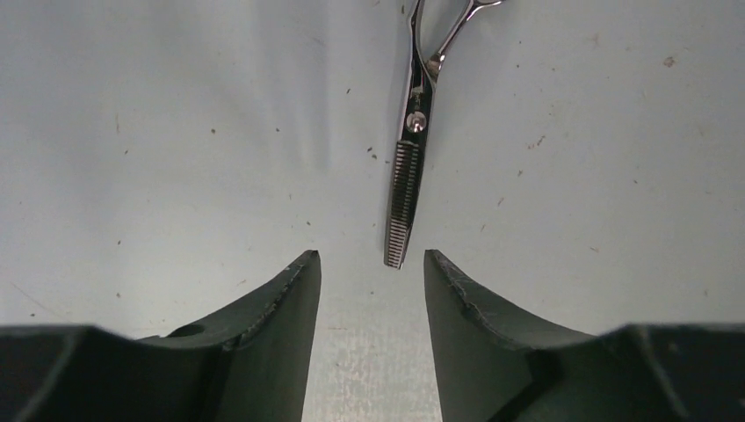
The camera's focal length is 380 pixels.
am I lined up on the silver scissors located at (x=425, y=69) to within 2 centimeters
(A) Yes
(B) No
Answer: B
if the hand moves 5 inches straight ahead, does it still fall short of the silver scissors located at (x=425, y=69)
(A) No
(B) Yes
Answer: A
